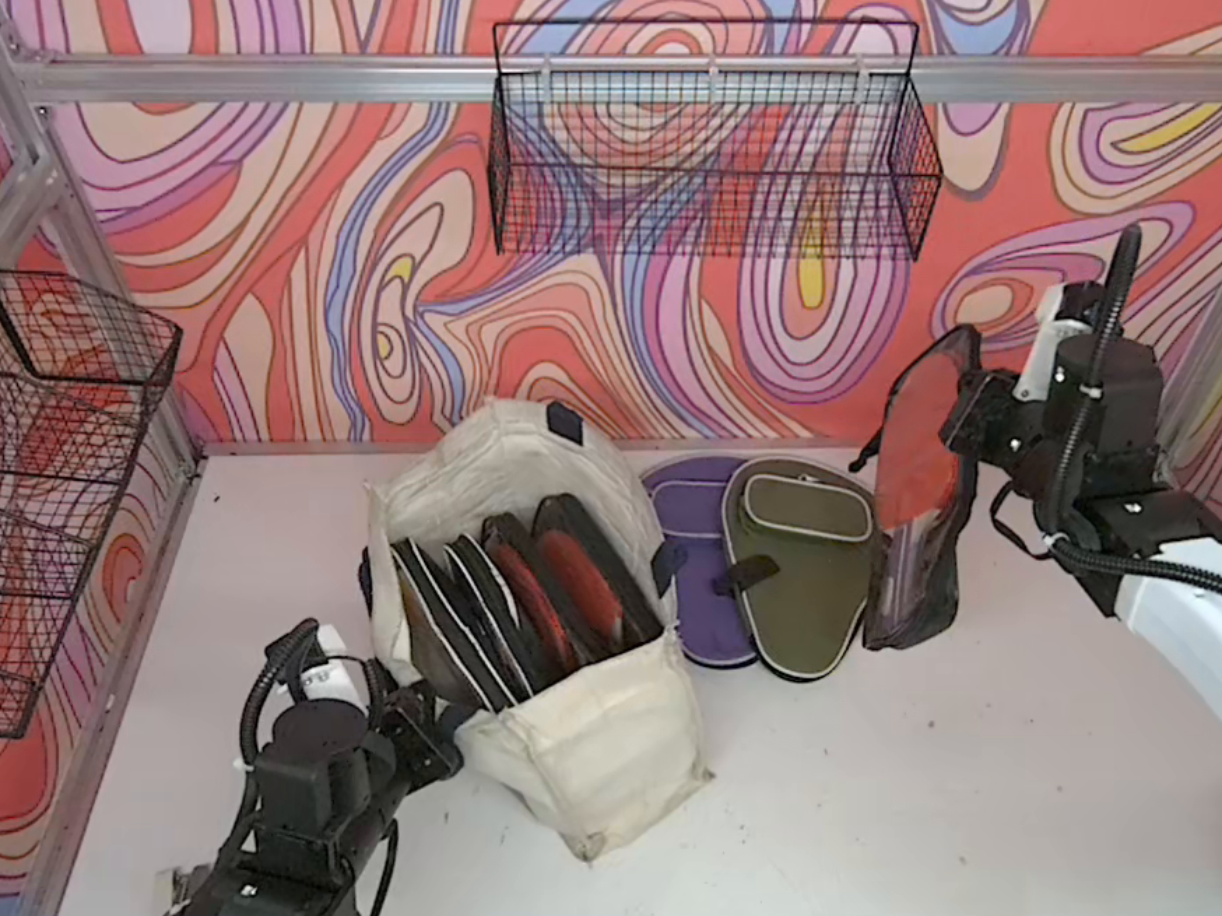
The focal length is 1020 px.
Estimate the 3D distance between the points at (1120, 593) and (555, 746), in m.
0.397
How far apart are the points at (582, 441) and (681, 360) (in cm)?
32.4
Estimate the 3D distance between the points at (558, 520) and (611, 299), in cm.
29.6
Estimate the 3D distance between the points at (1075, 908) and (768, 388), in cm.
63.7
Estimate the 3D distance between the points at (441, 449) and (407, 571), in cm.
11.1
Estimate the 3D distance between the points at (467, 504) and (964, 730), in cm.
52.4
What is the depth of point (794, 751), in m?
0.974
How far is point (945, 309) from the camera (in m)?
1.136
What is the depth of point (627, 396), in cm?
121.6
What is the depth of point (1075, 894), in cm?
91.3
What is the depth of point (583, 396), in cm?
121.7
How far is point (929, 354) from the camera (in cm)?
92.8
